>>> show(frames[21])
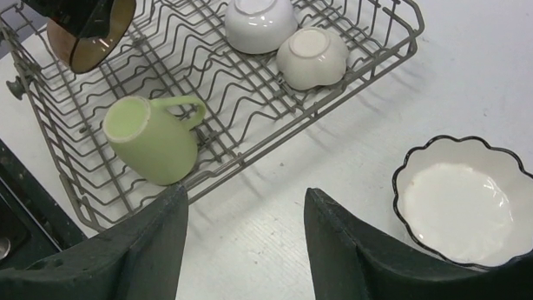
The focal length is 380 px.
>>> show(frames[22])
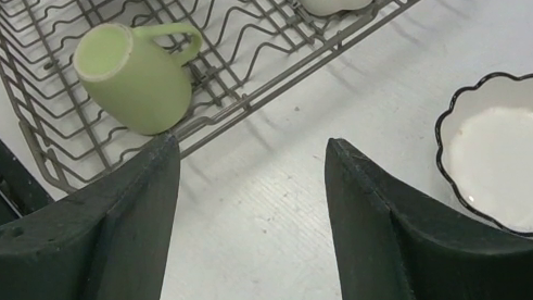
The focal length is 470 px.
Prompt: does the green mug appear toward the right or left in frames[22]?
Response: left

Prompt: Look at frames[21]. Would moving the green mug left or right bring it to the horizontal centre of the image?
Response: right

